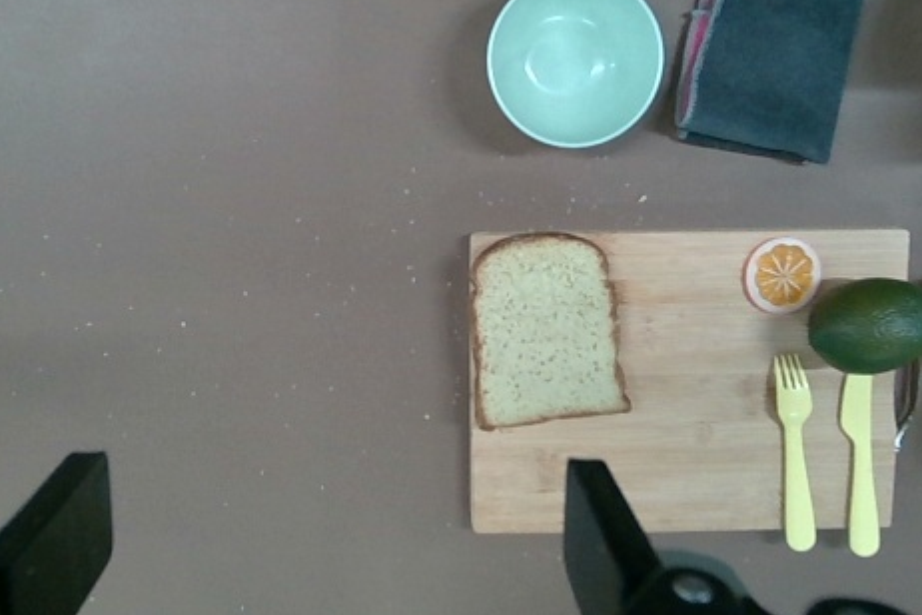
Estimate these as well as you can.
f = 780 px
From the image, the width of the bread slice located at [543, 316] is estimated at 4.2 inches.
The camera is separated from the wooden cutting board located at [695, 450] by 23.3 inches.
